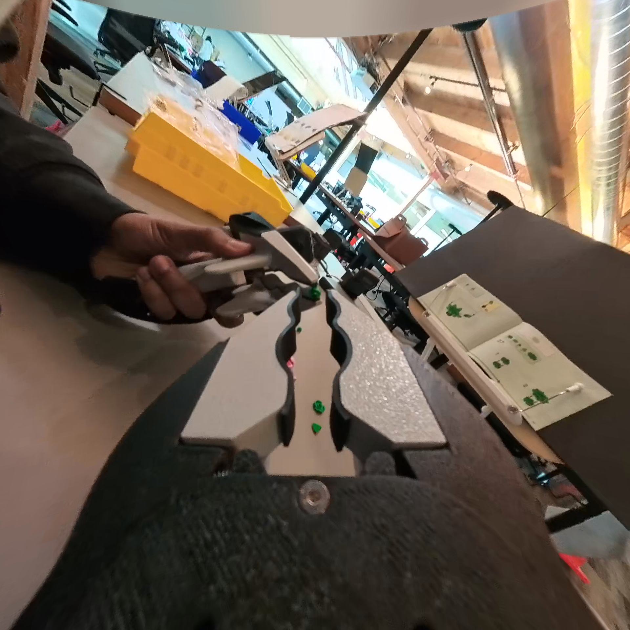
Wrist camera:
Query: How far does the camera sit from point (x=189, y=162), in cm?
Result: 45.1 centimetres
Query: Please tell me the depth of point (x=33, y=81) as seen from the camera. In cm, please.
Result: 127.4 centimetres
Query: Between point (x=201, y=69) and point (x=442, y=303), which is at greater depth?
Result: Point (x=201, y=69)
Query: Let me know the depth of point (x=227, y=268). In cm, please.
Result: 16.9 centimetres
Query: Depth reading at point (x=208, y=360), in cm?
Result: 8.7 centimetres
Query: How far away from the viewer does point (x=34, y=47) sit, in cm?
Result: 117.2 centimetres
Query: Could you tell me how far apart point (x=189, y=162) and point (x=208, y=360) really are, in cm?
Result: 49.1 centimetres
